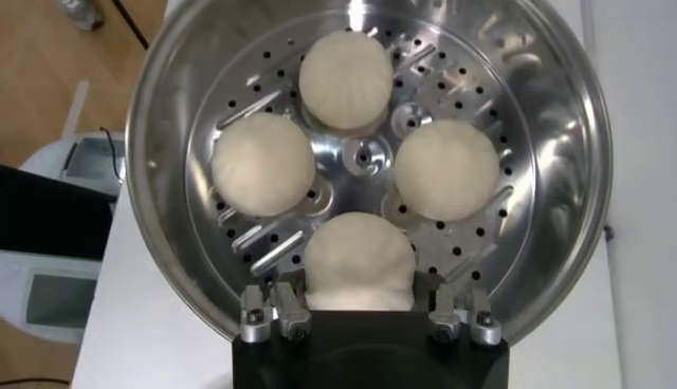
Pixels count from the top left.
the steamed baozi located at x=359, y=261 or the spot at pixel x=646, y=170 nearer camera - The steamed baozi located at x=359, y=261
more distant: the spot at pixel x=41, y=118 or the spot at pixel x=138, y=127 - The spot at pixel x=41, y=118
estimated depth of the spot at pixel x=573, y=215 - 8.4 inches
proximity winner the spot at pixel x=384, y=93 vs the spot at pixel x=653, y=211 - The spot at pixel x=384, y=93
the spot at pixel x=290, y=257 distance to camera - 10.4 inches
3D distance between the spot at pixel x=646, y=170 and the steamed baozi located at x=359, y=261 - 16.8 inches
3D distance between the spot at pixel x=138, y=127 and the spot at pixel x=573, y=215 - 10.7 inches
